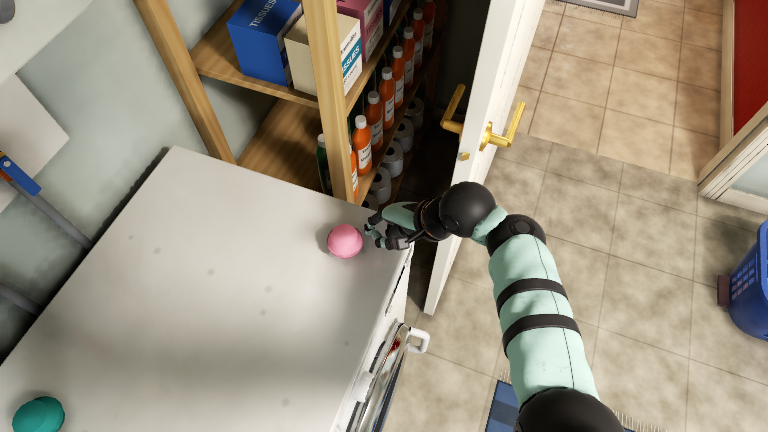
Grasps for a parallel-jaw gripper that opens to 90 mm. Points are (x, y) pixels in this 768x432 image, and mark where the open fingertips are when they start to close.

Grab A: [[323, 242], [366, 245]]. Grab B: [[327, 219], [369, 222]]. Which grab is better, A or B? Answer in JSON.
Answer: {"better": "A", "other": "misses"}

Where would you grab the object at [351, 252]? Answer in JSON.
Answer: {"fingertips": [[322, 247], [368, 240]]}

